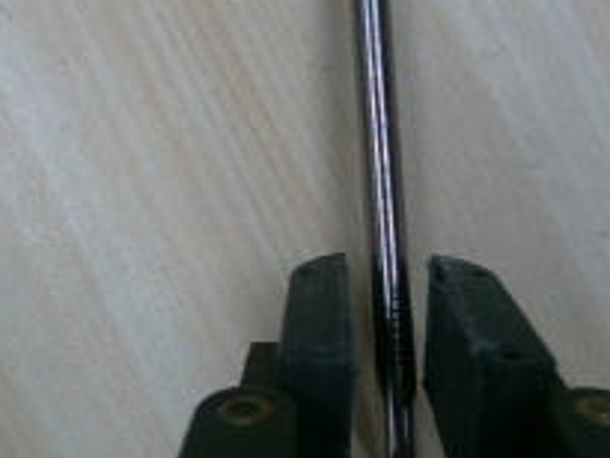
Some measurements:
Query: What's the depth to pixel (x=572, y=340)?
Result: About 119mm.
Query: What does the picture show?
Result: A shiny, dark metallic rod lies on a light wood-grain surface between two black gripper fingers.
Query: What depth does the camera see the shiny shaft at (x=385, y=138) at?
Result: About 117mm.
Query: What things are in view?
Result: A shiny metal rod, two dark gripper fingers, a wood-grain surface
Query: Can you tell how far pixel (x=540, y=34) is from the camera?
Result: About 123mm.
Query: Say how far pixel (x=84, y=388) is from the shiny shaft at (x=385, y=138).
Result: About 71mm.
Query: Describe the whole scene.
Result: A slim, glossy metal rod runs from the top edge to the bottom edge of the view, over a pale surface with diagonal wood grain. Two black gripper fingers reach in from the bottom, one on each side of the rod. Brass-coloured round fittings are visible on the gripper near the bottom edge.
